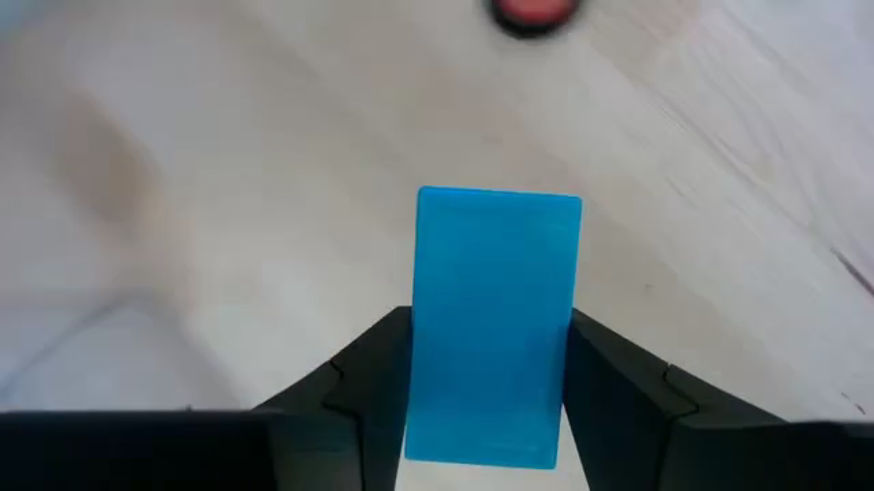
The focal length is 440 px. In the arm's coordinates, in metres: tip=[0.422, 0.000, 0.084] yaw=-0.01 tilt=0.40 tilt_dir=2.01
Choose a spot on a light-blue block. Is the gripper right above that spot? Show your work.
Light-blue block: at (496, 236)
Going straight down, the gripper lands at: (481, 326)
Offset right in the picture ≈ 0.005 m
Offset up in the picture ≈ 0.022 m
Picture right, in the arm's axes = (cos(yaw), sin(yaw)) = (cos(-0.01), sin(-0.01)) = (1.000, -0.010)
Picture up, in the arm's axes = (-sin(yaw), cos(yaw)) = (0.010, 1.000)
Move = offset right × picture right + offset up × picture up = 0.005 × (1.000, -0.010) + 0.022 × (0.010, 1.000) = (0.005, 0.022) m
Goal = tip + move = (0.422, 0.000) + (0.005, 0.022) = (0.427, 0.022) m
Length of the move = √(0.005² + 0.022²) = 0.023 m
Lined up (within 0.02 m)? 0.023 ≥ 0.02, so no
